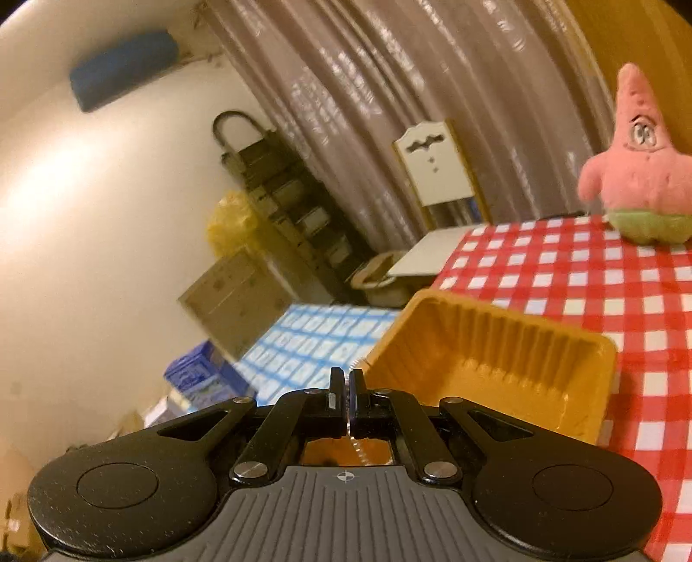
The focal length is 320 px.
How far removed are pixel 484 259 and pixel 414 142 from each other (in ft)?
3.71

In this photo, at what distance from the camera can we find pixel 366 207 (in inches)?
82.06

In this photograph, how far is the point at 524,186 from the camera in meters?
1.26

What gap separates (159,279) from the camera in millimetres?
1687

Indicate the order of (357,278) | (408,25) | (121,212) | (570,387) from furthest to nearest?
(357,278) > (121,212) > (408,25) > (570,387)

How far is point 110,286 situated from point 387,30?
1.97 meters

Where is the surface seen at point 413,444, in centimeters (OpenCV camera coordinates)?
(1.5, 3.2, 6.5)

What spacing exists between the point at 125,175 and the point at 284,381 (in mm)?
1589

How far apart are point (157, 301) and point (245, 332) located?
2.163ft

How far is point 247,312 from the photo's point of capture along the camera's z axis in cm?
153.2

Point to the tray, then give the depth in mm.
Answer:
[498, 355], 301 mm

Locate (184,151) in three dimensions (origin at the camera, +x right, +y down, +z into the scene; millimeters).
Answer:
(-1041, -952, 1746)

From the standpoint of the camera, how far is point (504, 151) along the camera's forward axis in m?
1.21

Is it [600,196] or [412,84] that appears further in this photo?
[412,84]

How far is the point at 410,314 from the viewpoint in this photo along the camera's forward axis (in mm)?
326

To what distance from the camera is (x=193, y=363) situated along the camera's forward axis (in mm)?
1013

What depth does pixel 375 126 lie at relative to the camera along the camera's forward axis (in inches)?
60.63

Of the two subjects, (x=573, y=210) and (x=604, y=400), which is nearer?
(x=604, y=400)
